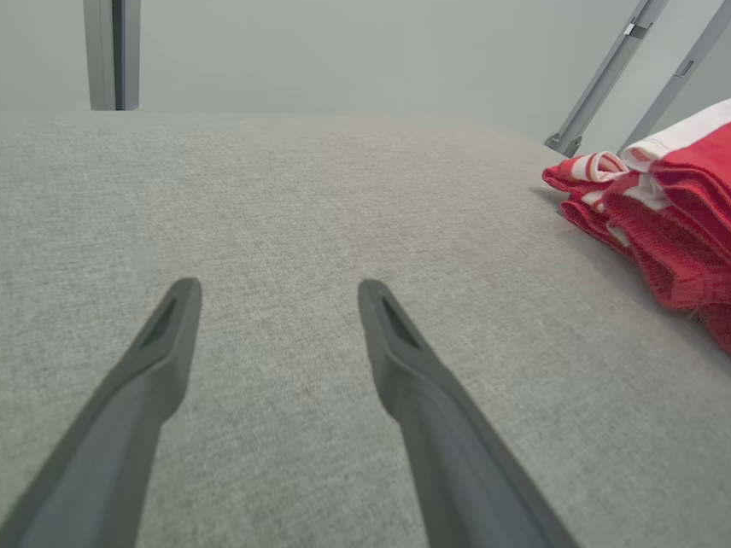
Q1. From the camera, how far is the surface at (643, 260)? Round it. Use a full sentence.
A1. From the lens, the surface at (643, 260) is about 11 inches away.

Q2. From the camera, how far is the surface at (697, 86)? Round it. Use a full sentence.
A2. From the lens, the surface at (697, 86) is about 39 inches away.

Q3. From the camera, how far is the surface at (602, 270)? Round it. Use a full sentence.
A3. From the lens, the surface at (602, 270) is about 11 inches away.

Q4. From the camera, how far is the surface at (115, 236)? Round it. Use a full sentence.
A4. From the lens, the surface at (115, 236) is about 6 inches away.

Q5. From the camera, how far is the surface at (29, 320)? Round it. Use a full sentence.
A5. From the lens, the surface at (29, 320) is about 5 inches away.

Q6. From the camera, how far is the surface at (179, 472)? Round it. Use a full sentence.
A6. From the lens, the surface at (179, 472) is about 4 inches away.

